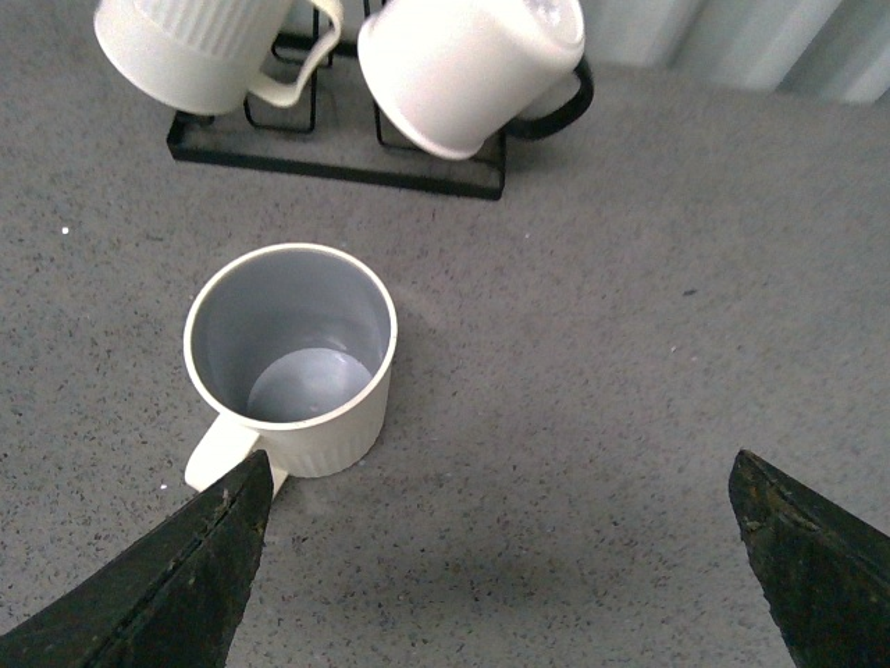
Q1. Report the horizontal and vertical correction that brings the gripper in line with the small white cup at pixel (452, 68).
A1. left by 0.5cm / up by 5.0cm

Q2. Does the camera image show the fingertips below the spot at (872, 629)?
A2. no

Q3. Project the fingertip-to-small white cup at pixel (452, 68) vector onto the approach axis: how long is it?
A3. about 22.2cm

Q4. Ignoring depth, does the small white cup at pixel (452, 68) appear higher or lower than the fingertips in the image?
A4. higher

